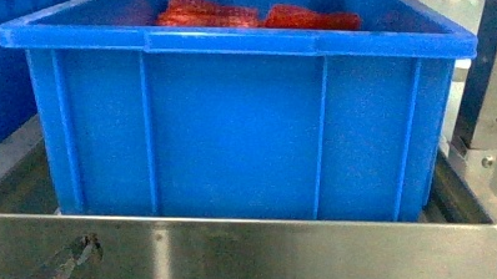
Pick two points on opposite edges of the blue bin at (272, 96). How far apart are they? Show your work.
Actual size ≈ 31.5 cm
Endpoints: (35, 92), (446, 99)
Size in the image = √((446 − 35)² + (99 − 92)²) = 411 px
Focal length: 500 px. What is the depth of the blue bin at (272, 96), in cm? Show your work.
Distance from the camera = focal length × actual size / size in the image = 500 × 31.5 / 411 = 38.3 cm
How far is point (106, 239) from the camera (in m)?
0.406
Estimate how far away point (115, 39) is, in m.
0.356
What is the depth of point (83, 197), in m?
0.424
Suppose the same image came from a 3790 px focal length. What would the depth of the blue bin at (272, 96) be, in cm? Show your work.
Distance from the camera = focal length × actual size / size in the image = 3790 × 31.5 / 411 = 290.5 cm
